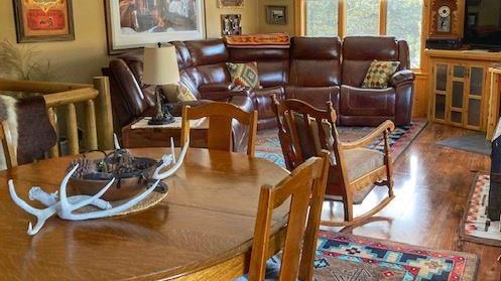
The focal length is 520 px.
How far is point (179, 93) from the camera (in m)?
4.941
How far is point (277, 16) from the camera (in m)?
7.641
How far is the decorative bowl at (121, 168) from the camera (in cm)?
171.3
